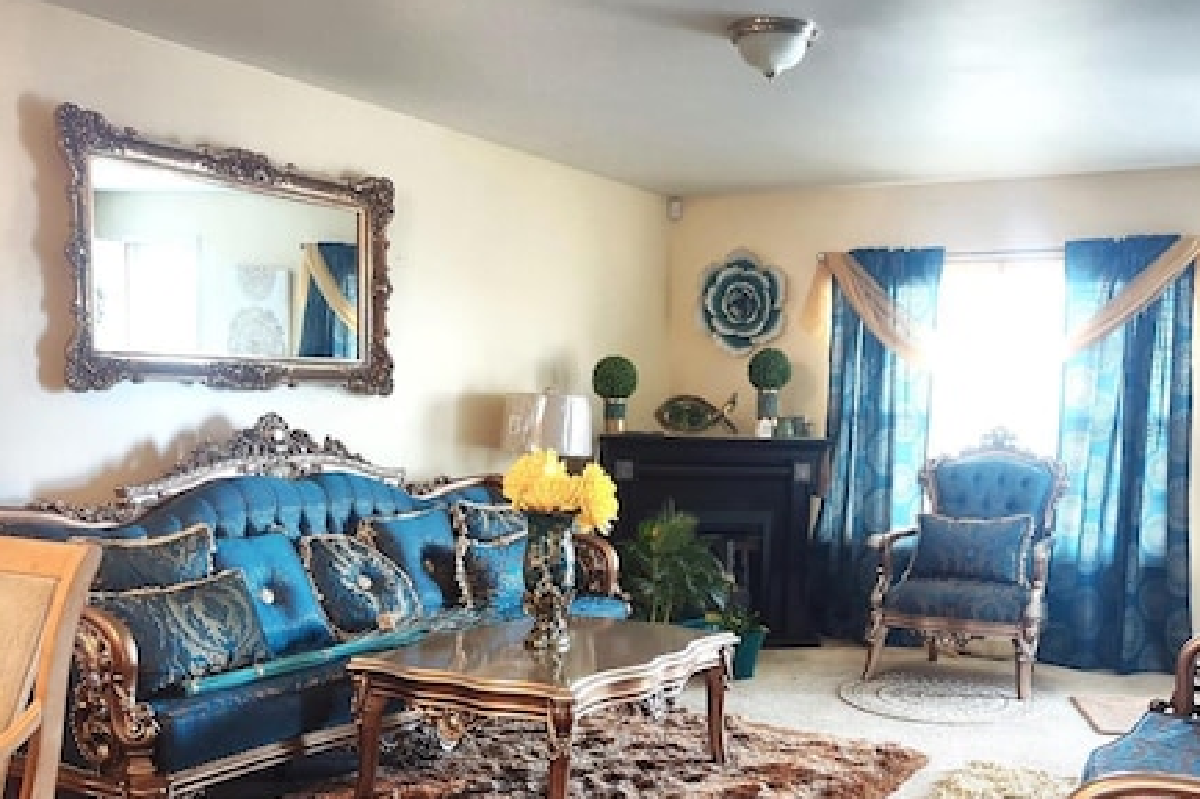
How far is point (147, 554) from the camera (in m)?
3.416
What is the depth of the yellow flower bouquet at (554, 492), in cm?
351.0
